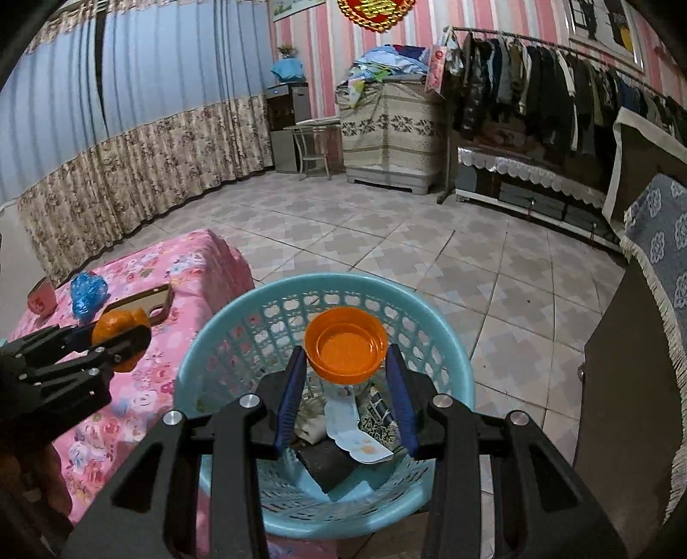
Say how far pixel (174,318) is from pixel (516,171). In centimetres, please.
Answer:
about 190.5 centimetres
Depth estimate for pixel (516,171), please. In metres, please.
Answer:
about 1.371 metres
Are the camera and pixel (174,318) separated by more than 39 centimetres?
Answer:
no
